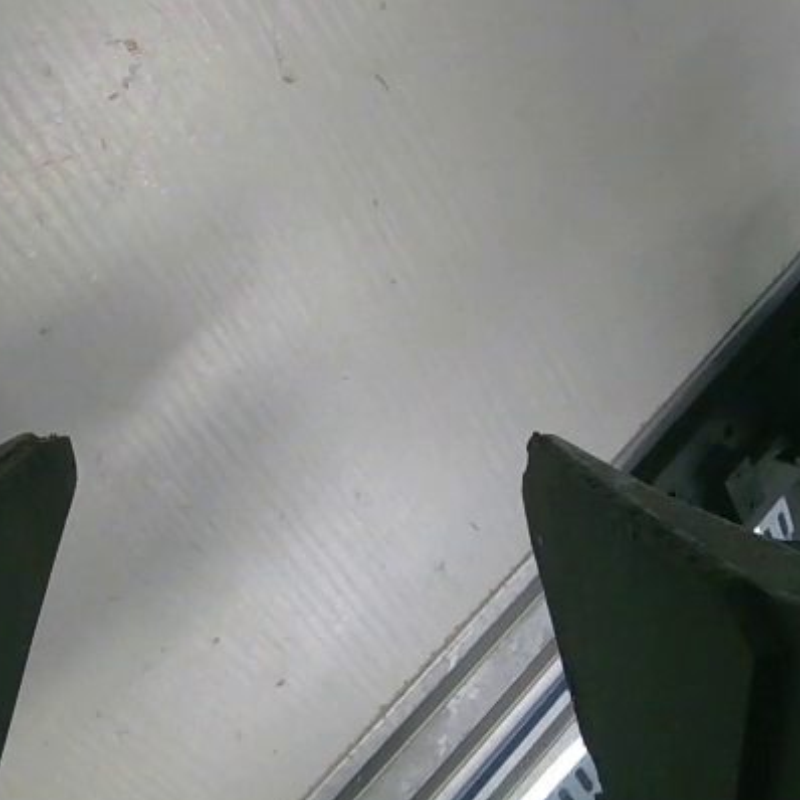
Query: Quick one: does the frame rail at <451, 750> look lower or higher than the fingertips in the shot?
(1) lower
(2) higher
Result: (1) lower
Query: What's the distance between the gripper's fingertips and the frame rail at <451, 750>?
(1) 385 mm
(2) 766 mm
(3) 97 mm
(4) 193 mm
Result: (4) 193 mm
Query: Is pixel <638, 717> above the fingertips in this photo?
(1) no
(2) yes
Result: (1) no
